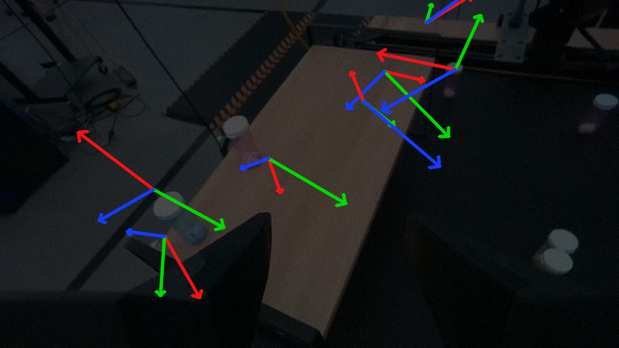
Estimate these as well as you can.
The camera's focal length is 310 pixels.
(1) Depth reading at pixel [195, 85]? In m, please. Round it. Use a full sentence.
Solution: The depth of pixel [195, 85] is 2.29 meters.
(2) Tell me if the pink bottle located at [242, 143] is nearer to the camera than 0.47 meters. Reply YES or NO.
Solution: YES
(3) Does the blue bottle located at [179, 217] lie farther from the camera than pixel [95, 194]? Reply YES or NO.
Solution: NO
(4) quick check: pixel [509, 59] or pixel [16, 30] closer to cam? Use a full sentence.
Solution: For pixel [509, 59] versus pixel [16, 30], closer to the camera is pixel [509, 59].
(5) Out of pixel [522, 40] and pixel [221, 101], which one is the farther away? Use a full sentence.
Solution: From the camera's viewpoint, the farther of pixel [522, 40] and pixel [221, 101] is pixel [221, 101].
